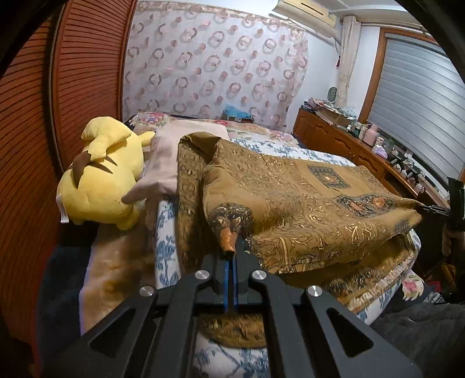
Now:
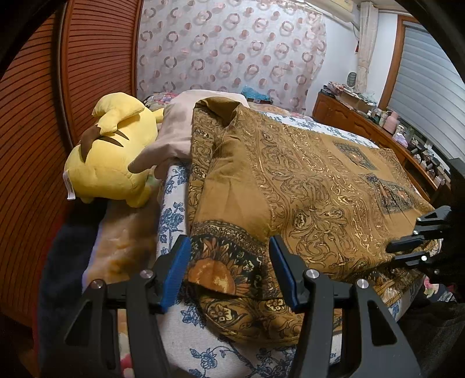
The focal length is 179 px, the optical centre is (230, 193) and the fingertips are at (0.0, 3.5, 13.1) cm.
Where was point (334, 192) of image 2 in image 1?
[307, 209]
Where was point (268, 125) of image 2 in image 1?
[247, 155]
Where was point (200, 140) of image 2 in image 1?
[185, 178]
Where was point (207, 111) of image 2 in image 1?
[191, 147]
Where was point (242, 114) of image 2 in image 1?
[222, 148]
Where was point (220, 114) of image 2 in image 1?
[202, 149]
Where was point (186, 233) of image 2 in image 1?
[178, 261]
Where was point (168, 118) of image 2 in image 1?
[155, 152]
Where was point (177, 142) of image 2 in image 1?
[165, 180]
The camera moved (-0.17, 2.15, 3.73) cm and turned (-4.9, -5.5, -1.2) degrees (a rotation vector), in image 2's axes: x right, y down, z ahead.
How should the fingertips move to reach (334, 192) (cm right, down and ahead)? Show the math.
In image 1: (307, 209)
Lens distortion: too large to triangulate
Estimated depth ≈ 19.6 cm
Right of the camera ≈ 13.0 cm
Down from the camera ≈ -0.1 cm
Offset = (right, down, depth) − fingertips = (13.0, -0.1, 19.6) − (0.0, 3.5, 13.1) = (13.0, -3.6, 6.5) cm
Between the fingers? no
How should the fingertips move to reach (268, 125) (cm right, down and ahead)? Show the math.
In image 1: (247, 155)
Lens distortion: too large to triangulate
Estimated depth ≈ 30.8 cm
Right of the camera ≈ 7.1 cm
Down from the camera ≈ -12.5 cm
Offset = (right, down, depth) − fingertips = (7.1, -12.5, 30.8) − (0.0, 3.5, 13.1) = (7.1, -16.0, 17.7) cm
Between the fingers? no
